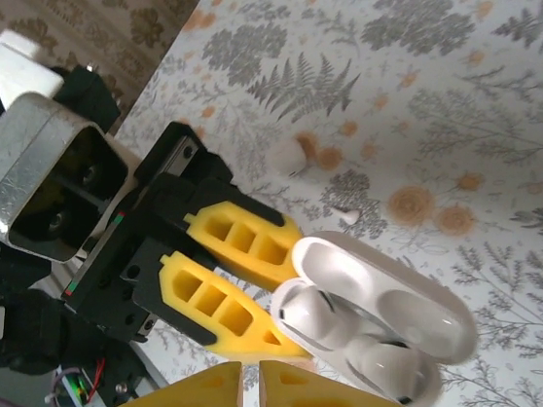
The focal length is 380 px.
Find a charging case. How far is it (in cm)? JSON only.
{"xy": [402, 306], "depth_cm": 11.5}
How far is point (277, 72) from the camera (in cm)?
50.7
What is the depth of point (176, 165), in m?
0.178
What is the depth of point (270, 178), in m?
0.460
